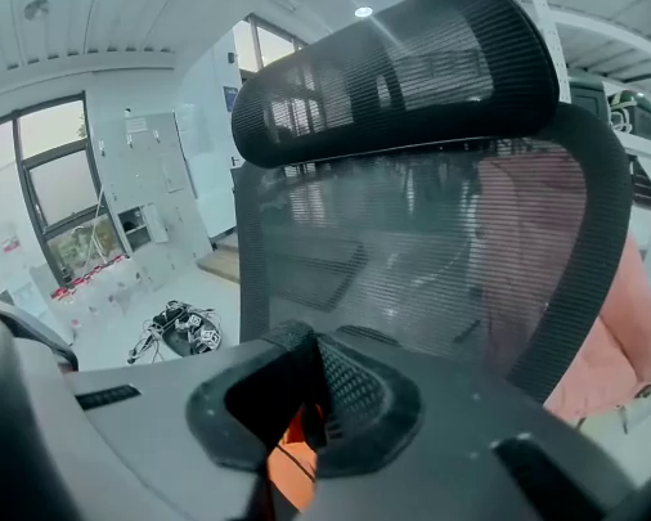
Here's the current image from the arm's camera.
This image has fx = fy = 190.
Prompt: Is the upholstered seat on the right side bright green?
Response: No, the upholstered seat on the right is pink.

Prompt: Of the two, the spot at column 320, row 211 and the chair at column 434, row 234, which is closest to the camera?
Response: The chair at column 434, row 234

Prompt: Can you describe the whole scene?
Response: A mesh-backed office chair with a headrest fills much of the view in a bright room with white walls and a pale floor. Behind it are a tall dark-framed window on the left, a tangled heap of cables on the floor, and a pink upholstered seat on the right. Dark and grey parts of what looks like the gripper are in the foreground.

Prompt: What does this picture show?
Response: It shows a close view of a black mesh office chair in a bright white room, with a pile of cables on the floor and a pink seat behind it.

